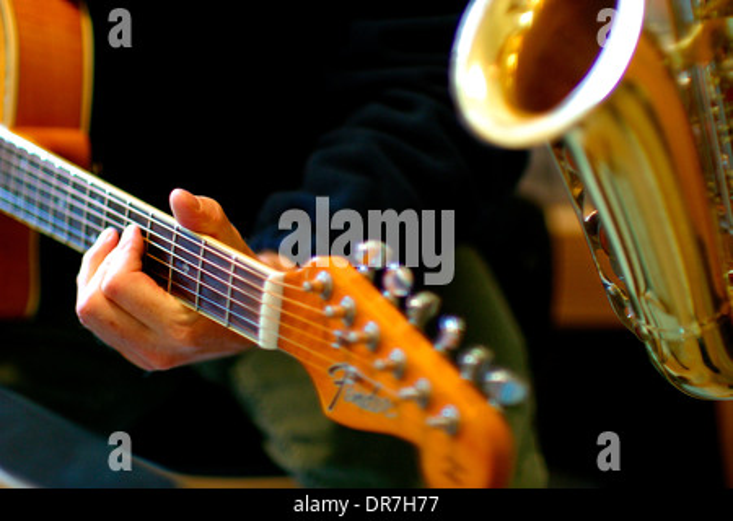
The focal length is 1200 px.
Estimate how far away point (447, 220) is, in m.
0.84
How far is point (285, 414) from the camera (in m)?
0.83
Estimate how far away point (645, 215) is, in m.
0.59
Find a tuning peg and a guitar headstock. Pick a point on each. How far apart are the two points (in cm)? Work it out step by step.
Tuning peg: pixel (504, 388), depth ~ 56.1 cm
Guitar headstock: pixel (399, 372), depth ~ 59.7 cm
Difference across the image ~ 4.8 cm
Depth difference = 59.7 - 56.1 = 3.6 cm
Total distance = sqrt(difference across the image**2 + depth difference**2) = sqrt(4.8**2 + 3.6**2) = 6.0 cm
